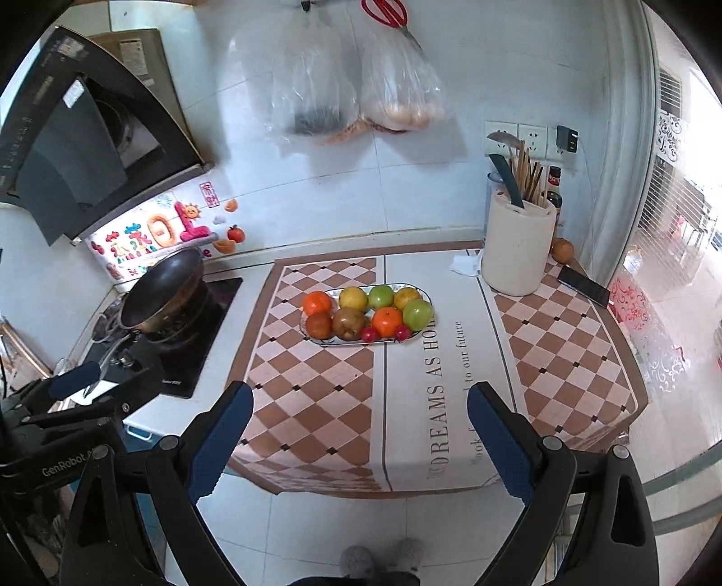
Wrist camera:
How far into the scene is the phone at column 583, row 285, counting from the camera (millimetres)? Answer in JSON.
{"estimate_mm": 527}

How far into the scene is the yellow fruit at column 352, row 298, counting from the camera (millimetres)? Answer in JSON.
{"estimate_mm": 554}

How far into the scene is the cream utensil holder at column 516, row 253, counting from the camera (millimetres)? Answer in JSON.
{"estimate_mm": 491}

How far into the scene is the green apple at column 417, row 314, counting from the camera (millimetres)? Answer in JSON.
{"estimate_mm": 487}

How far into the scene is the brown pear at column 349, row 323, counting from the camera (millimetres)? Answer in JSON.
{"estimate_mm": 510}

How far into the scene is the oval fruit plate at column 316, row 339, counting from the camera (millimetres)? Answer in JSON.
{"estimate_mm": 545}

